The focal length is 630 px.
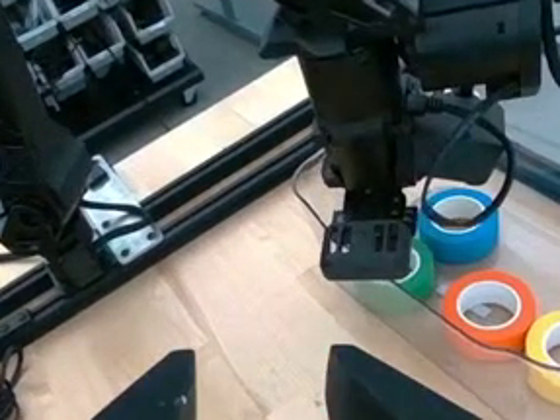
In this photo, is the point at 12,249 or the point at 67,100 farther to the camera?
the point at 67,100

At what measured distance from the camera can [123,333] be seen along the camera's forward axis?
0.560 meters

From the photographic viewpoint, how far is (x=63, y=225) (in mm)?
524

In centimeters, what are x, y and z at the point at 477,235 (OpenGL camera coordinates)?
(15.1, -2.1, -51.3)

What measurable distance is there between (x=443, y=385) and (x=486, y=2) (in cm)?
25.5

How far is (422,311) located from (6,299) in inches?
15.45

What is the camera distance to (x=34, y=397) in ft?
1.730

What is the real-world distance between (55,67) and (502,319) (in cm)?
196.7

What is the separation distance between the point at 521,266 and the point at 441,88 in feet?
0.670

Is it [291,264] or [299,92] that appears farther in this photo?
[299,92]

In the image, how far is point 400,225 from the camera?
16.48 inches

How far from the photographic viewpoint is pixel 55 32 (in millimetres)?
2039

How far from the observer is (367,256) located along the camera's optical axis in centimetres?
40.8

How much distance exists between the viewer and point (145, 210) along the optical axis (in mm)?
636

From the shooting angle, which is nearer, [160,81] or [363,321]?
[363,321]

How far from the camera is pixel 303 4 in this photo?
0.344m

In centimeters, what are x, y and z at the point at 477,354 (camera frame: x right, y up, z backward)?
(13.9, -10.4, -46.5)
